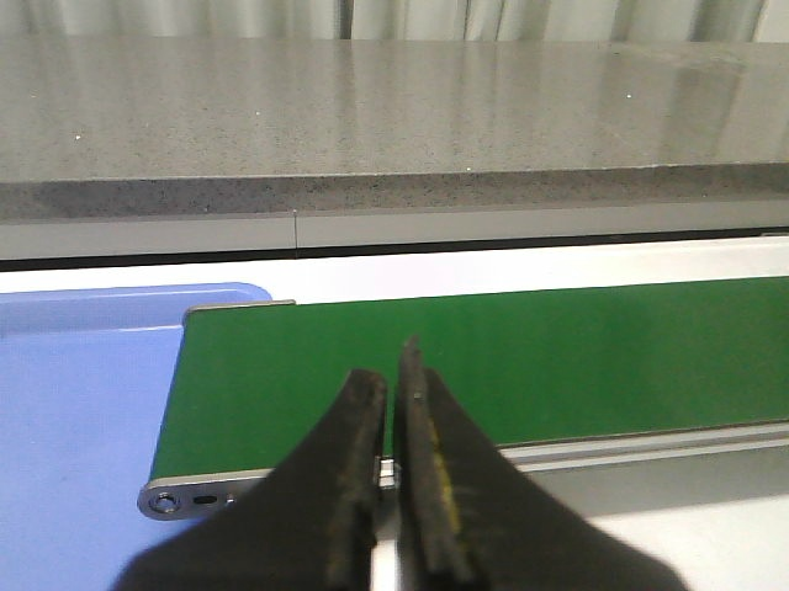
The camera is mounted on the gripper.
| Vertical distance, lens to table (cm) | 33.7 |
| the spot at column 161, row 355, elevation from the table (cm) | 0.0 |
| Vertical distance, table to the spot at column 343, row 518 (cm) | 27.8 |
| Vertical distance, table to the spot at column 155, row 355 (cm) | 0.0 |
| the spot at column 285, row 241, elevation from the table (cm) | 1.8 |
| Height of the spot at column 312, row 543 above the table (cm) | 28.0 |
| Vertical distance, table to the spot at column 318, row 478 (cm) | 27.4 |
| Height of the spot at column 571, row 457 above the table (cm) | 5.9 |
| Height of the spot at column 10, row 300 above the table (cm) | 2.9 |
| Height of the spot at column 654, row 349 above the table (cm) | 7.1 |
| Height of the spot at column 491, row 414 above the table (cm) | 7.0 |
